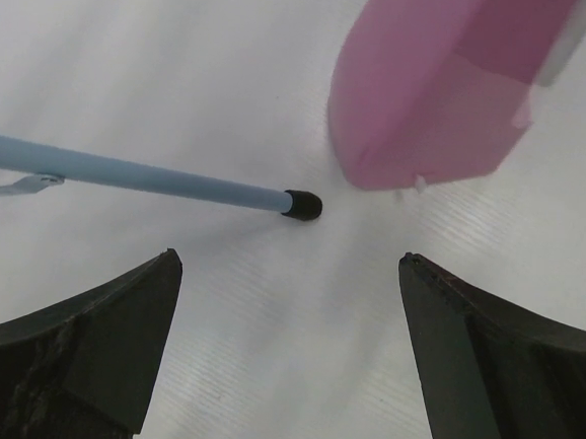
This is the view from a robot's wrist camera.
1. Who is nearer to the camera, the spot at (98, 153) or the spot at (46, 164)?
The spot at (46, 164).
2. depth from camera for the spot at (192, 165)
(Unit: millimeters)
286 millimeters.
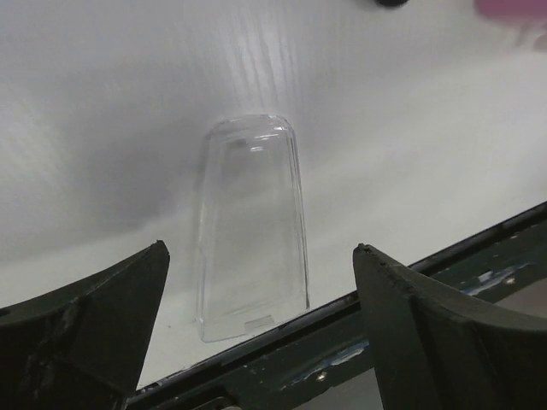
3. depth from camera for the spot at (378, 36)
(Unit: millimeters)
155 millimeters.
